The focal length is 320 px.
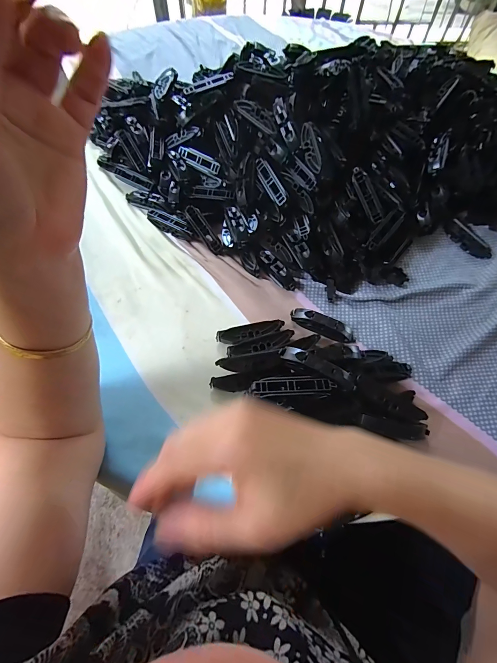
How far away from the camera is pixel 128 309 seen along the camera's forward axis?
0.403 metres

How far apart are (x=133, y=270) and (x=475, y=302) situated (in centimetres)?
45.6

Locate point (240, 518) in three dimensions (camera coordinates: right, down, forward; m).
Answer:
(-0.004, 0.094, 0.161)

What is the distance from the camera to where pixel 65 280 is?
17.5cm

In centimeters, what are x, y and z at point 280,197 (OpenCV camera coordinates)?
(4.2, -17.7, 42.4)

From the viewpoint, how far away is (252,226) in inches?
16.61

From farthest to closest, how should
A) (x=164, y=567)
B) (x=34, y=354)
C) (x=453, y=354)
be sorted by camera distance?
(x=453, y=354) > (x=164, y=567) > (x=34, y=354)

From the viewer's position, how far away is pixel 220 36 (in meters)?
0.777

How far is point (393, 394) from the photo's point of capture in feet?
1.088

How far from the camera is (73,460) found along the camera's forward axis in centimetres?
26.4

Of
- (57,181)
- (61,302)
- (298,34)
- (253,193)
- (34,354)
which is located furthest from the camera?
(298,34)

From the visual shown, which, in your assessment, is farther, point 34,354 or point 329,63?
point 329,63

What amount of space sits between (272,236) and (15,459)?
36.6 centimetres

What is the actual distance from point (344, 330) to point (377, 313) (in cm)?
5.7

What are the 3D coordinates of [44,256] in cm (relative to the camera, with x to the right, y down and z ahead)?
(-10.1, -3.7, 15.8)

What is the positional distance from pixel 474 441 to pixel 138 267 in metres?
0.447

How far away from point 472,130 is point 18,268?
2.018 feet

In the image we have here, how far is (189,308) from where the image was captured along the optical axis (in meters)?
0.402

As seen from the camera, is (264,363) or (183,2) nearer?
(264,363)

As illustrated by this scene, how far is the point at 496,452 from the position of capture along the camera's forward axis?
12.87 inches

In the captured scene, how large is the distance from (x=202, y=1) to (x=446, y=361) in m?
2.550

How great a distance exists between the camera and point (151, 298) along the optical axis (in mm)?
412
